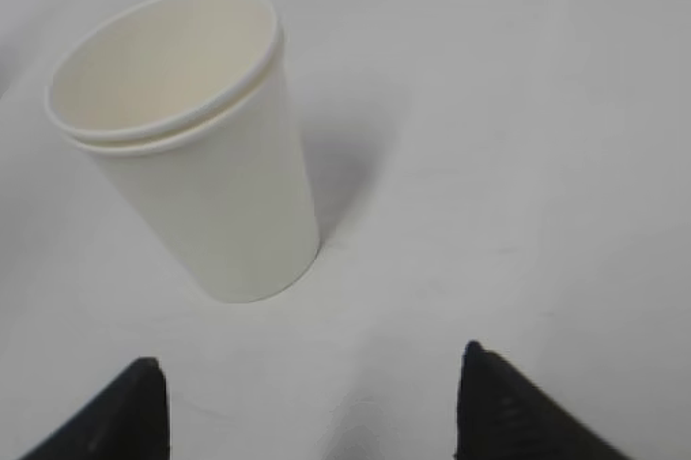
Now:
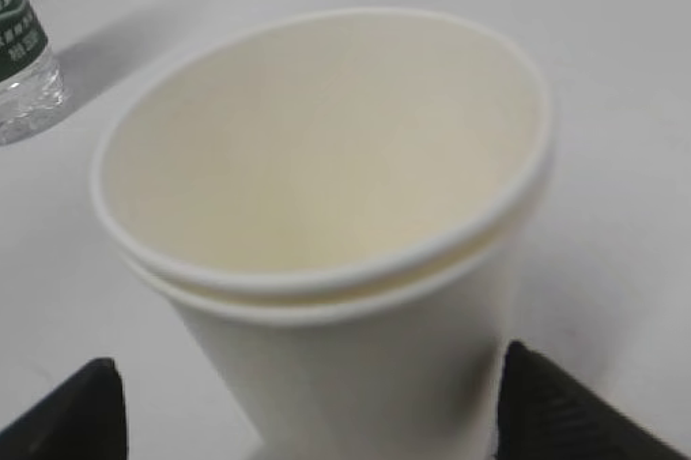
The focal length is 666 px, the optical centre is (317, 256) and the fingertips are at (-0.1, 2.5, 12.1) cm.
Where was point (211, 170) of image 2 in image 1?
[113, 96]
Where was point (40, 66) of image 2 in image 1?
out of view
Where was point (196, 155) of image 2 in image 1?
[101, 89]
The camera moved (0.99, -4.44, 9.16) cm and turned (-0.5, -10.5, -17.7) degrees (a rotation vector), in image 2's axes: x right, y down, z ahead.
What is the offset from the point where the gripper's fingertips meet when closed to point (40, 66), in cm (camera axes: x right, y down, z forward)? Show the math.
In image 1: out of view, so can't triangulate
Estimated depth ≈ 28.0 cm
Right of the camera ≈ -11.5 cm
Down from the camera ≈ -7.9 cm
Offset = (right, down, depth) − fingertips = (-11.5, -7.9, 28.0) − (-0.1, 2.5, 12.1) = (-11.4, -10.4, 15.9) cm
Would the fingertips close on that exact spot? no
